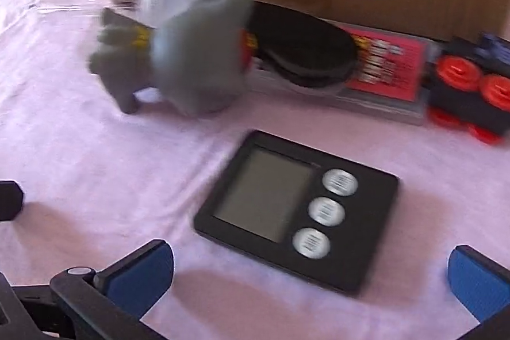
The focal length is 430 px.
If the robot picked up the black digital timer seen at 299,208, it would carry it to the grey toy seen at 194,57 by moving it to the left in the frame.
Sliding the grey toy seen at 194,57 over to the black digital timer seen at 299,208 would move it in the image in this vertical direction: down.
